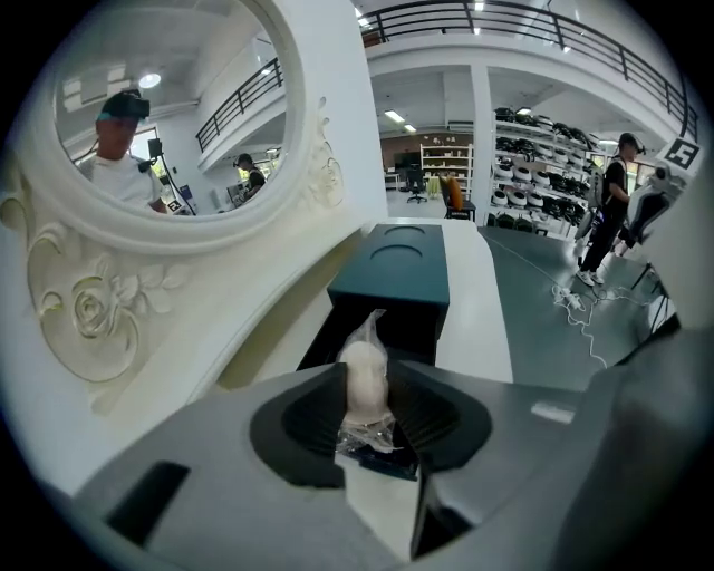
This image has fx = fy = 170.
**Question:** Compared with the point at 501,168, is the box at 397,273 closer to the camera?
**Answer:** Yep.

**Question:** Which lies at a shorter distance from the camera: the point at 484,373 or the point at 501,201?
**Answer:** The point at 484,373.

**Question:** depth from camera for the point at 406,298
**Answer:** 18.8 centimeters.

